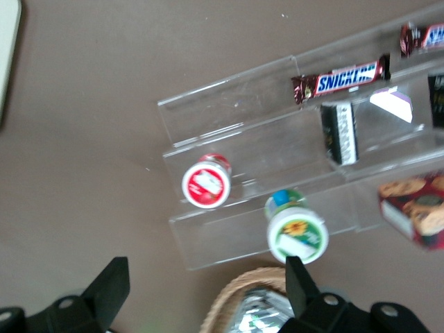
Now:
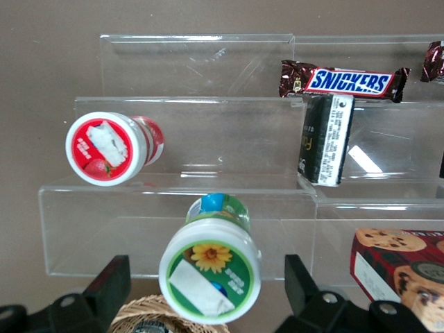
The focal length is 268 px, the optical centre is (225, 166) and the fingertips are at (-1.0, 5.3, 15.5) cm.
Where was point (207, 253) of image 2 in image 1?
[293, 227]
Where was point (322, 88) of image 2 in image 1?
[327, 89]
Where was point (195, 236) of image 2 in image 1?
[284, 220]
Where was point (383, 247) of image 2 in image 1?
[396, 194]
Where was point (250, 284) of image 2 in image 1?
[321, 236]
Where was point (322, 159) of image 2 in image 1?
[341, 148]
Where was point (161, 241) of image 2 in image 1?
[254, 229]
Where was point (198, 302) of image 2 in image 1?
[296, 253]
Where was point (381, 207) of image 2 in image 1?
[393, 166]
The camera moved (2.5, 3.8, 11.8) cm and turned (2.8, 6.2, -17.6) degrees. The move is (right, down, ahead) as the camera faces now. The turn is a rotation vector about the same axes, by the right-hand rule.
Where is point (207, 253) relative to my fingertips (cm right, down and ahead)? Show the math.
Same point in image 1: (293, 227)
Lens distortion: small
Without the rotation = (293, 227) rotated by (-2.8, -6.2, 17.6) degrees = (241, 253)
Parallax in x = 241 - 207 = 34 px
Pixels from centre = 241 - 225 = 16 px
Depth = (focal length × move right - pixels from centre × move ahead) / parallax = (268 × 2.5 - 16 × 11.8) / 34 = (670 - 188.8) / 34 = 481.2 / 34 = 14.2 cm
Right of the camera = (x - centre x) × depth / focal length = (207 - 225) × 14.2 / 268 = -1.0 cm
Down from the camera = (y - centre y) × depth / focal length = (253 - 166) × 14.2 / 268 = 4.6 cm
Offset = (right, down, depth) - fingertips = (-1.0, 4.6, 14.2) - (-1.0, 5.3, 15.5) = (0.0, -0.7, -1.3) cm
Would the fingertips close on that exact spot? yes
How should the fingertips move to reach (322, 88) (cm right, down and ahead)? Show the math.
Same point in image 1: (327, 89)
Lens distortion: small
Without the rotation = (327, 89) rotated by (-2.8, -6.2, 17.6) degrees = (310, 134)
Parallax in y = 134 - 88 = 46 px
Pixels from centre = 134 - 166 = -32 px
Depth = (focal length × move down - pixels from centre × move ahead) / parallax = (268 × 3.8 - (-32) × 11.8) / 46 = (1018.4 - (-377.6)) / 46 = 1396 / 46 = 30.3 cm
Right of the camera ≈ 11.1 cm
Down from the camera ≈ -9.0 cm
Offset = (right, down, depth) - fingertips = (11.1, -9.0, 30.3) - (-1.0, 5.3, 15.5) = (12.1, -14.3, 14.8) cm
Would the fingertips close on that exact spot? no
